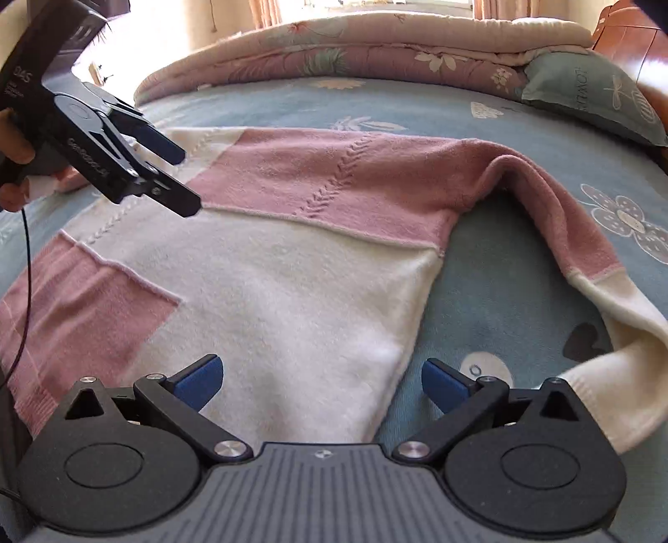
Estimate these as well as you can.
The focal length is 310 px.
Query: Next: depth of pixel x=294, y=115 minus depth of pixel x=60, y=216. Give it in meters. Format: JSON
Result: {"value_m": 0.142}
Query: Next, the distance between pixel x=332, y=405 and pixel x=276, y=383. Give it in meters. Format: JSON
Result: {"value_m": 0.032}
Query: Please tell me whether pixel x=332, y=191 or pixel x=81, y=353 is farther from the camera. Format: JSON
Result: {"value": "pixel x=332, y=191"}
